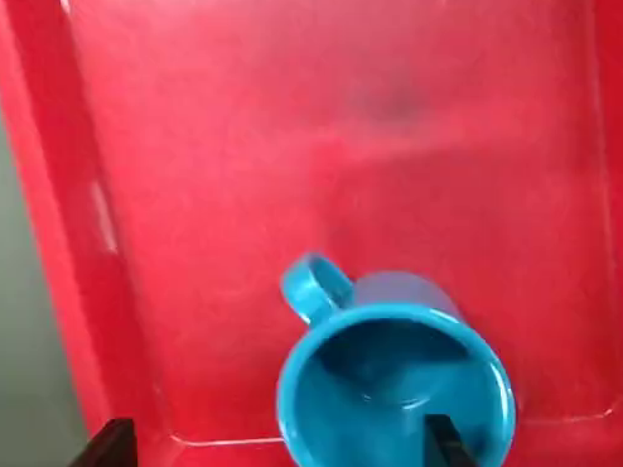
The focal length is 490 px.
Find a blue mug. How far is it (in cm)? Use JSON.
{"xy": [389, 355], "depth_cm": 21.8}
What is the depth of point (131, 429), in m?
0.135
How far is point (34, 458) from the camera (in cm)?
27.5
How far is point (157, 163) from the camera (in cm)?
22.7
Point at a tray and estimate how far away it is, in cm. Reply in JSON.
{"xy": [478, 118], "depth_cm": 20.0}
